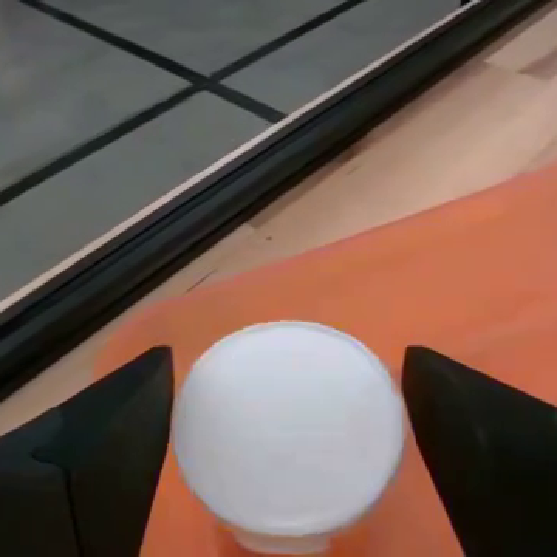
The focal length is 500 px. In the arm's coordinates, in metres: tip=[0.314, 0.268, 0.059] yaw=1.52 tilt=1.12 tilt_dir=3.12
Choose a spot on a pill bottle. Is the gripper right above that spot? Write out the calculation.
Pill bottle: at (287, 426)
Spot straight below the gripper: (293, 370)
Offset right in the picture ~ -0.002 m
Offset up in the picture ~ -0.017 m
Picture right, in the arm's axes = (cos(yaw), sin(yaw)) = (cos(1.52), sin(1.52)) = (0.051, 0.999)
Picture up, in the arm's axes = (-sin(yaw), cos(yaw)) = (-0.999, 0.051)
Move = offset right * picture right + offset up * picture up = -0.002 * (0.051, 0.999) + (-0.017) * (-0.999, 0.051) = (0.017, -0.003) m
New position = tip + move = (0.314, 0.268) + (0.017, -0.003) = (0.331, 0.265) m
Length of the move = sqrt(0.017**2 + (-0.003)**2) = 0.017 m
Lined up (within 0.02 m)? 0.017 < 0.02, so yes
